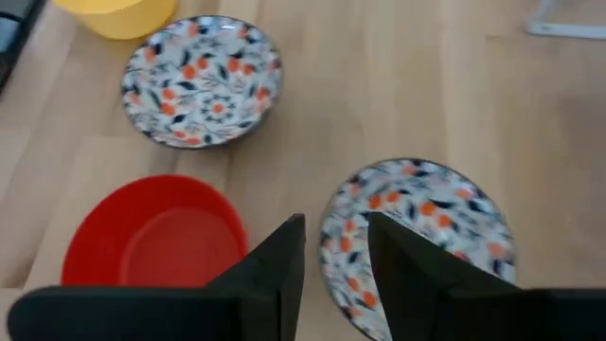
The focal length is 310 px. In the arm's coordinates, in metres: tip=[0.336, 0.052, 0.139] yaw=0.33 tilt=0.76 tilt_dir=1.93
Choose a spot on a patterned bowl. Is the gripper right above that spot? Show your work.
Patterned bowl: at (428, 208)
Spot straight below the gripper: (326, 258)
Offset right in the image ≈ 0.078 m
Offset up in the image ≈ 0.039 m
Image right, in the arm's axes = (cos(yaw), sin(yaw)) = (cos(0.33), sin(0.33)) = (0.946, 0.324)
Image up, in the arm's axes = (-sin(yaw), cos(yaw)) = (-0.324, 0.946)
Move = offset right · image right + offset up · image up = 0.078 · (0.946, 0.324) + 0.039 · (-0.324, 0.946) = (0.061, 0.062) m
Target = tip + move = (0.336, 0.052) + (0.061, 0.062) = (0.397, 0.114) m
Distance to move = √(0.061² + 0.062²) = 0.087 m
Lined up (within 0.02 m)? 0.087 ≥ 0.02, so no
